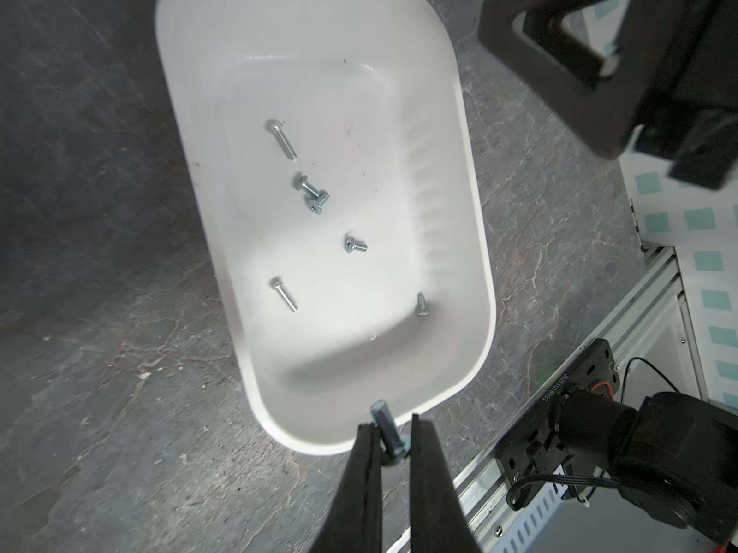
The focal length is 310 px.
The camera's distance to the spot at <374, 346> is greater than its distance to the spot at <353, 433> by 66 mm.
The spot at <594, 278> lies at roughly 355 mm from the camera.
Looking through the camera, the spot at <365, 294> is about 239 mm away.
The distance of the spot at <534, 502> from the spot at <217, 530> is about 301 mm.
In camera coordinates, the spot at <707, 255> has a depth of 395 mm.
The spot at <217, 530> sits 209 mm from the camera.
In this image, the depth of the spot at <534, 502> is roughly 319 mm.
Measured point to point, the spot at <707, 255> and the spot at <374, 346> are 498 mm apart.
